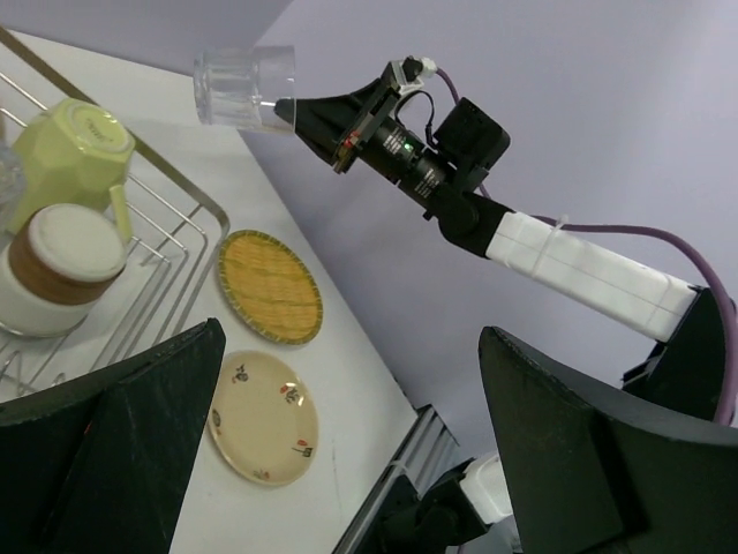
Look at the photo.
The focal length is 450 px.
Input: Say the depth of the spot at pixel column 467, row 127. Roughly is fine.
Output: 46 centimeters
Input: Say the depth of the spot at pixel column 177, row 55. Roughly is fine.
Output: 71 centimeters
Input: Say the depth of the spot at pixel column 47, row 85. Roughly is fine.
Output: 52 centimeters
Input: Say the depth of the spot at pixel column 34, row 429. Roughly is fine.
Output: 7 centimeters
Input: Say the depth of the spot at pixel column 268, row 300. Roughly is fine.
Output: 61 centimeters
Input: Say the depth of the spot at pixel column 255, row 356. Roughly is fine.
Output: 54 centimeters
